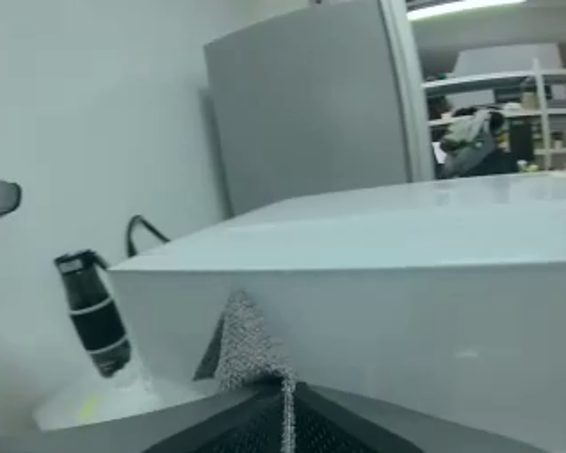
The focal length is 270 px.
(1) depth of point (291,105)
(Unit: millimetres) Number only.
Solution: 699
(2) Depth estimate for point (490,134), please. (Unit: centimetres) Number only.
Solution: 115.2
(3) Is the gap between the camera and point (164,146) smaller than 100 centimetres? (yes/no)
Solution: yes
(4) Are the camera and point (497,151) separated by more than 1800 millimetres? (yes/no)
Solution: no
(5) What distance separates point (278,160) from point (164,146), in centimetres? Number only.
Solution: 36.0
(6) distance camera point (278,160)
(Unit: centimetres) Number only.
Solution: 74.7
